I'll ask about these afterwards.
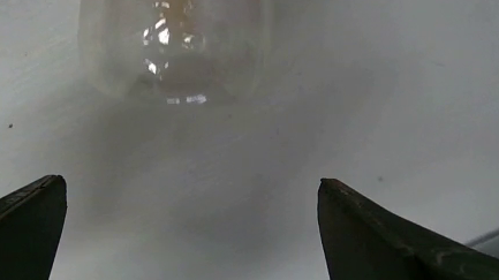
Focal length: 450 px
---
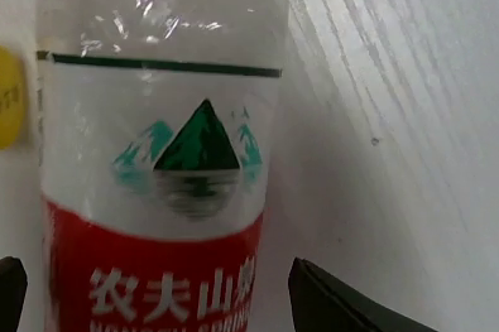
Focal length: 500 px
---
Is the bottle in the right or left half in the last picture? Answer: left
